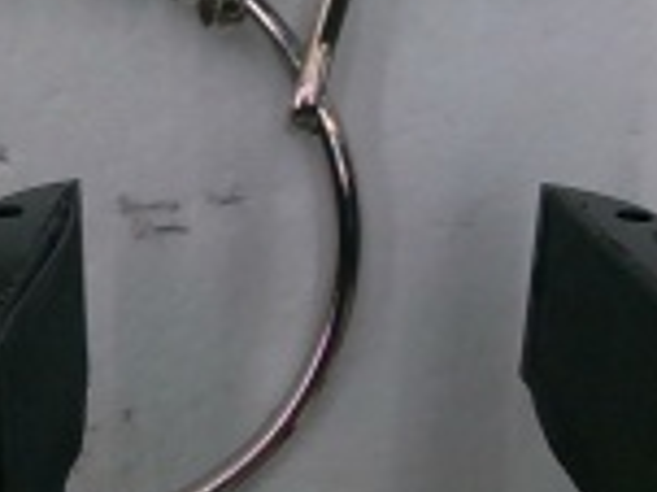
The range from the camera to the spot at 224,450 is 0.122 m.
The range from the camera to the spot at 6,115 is 0.114 m.
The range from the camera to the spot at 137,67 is 0.114 m.
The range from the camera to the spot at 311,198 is 0.117 m.
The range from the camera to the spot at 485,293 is 0.120 m.
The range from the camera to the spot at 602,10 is 0.114 m.
